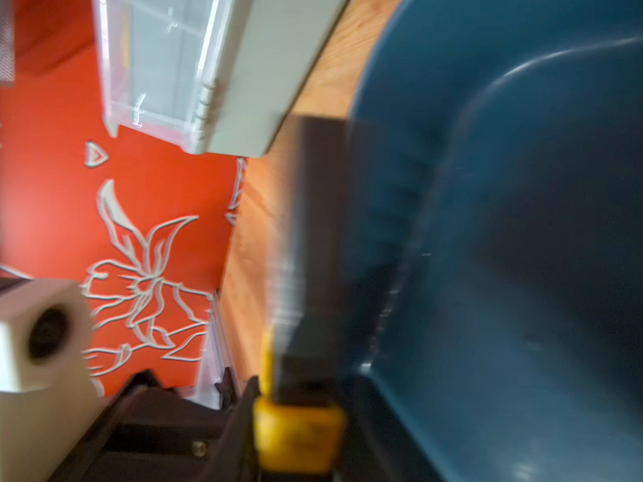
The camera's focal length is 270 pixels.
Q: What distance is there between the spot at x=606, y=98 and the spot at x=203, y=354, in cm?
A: 76.8
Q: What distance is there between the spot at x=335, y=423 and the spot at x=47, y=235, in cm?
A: 65.4
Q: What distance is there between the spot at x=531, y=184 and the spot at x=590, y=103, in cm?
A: 3.1
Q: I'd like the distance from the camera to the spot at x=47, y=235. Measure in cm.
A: 45.4
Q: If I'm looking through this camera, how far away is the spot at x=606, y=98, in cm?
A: 11.0
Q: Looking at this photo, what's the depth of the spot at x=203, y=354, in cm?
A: 67.3
